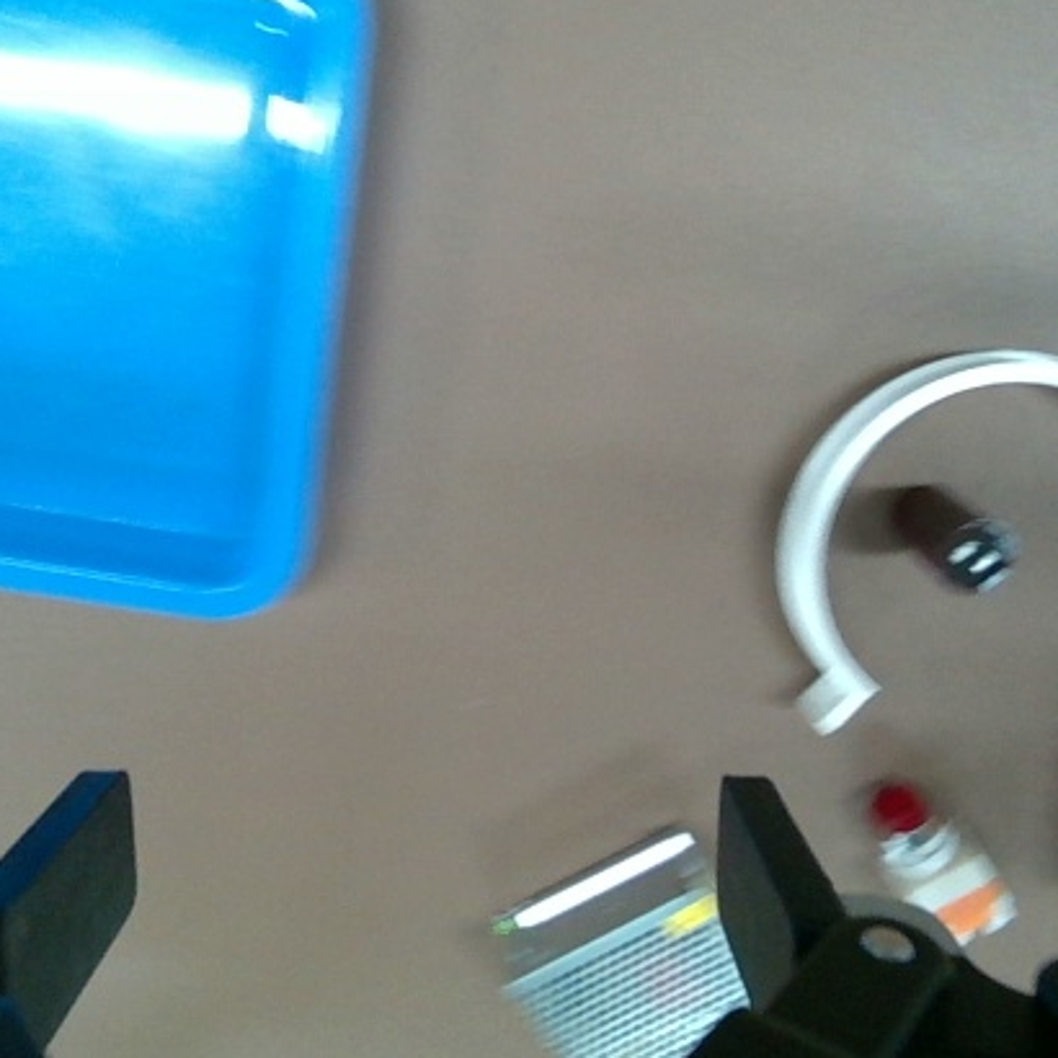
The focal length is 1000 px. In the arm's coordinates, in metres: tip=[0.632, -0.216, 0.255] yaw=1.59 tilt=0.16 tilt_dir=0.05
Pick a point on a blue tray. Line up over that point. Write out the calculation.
Blue tray: pixel (6, 125)
Where the gripper would land: (459, 454)
Offset right in the picture ≈ -0.168 m
Offset up in the picture ≈ 0.132 m
Picture right, in the arm's axes = (cos(yaw), sin(yaw)) = (cos(1.59), sin(1.59)) = (-0.019, 1.000)
Picture up, in the arm's axes = (-sin(yaw), cos(yaw)) = (-1.000, -0.019)
Move = offset right * picture right + offset up * picture up = -0.168 * (-0.019, 1.000) + 0.132 * (-1.000, -0.019) = (-0.129, -0.171) m
Target = tip + move = (0.632, -0.216) + (-0.129, -0.171) = (0.503, -0.387) m
Distance to move = sqrt((-0.129)^2 + (-0.171)^2) = 0.214 m
Lined up to begin with (within 0.02 m)? 0.214 >= 0.02, so no
